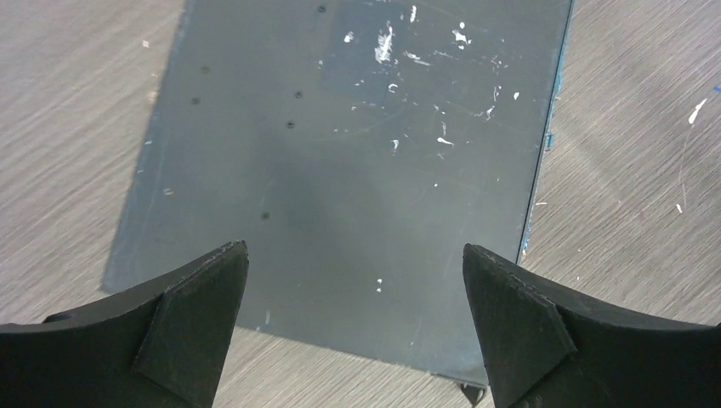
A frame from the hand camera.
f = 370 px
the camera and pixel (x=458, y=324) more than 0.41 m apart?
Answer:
No.
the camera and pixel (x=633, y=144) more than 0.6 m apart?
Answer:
No.
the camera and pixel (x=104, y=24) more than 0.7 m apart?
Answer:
No.
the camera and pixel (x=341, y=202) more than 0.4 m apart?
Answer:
No.
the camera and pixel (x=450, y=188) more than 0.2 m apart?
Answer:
Yes.
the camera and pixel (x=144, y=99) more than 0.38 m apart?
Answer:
No.
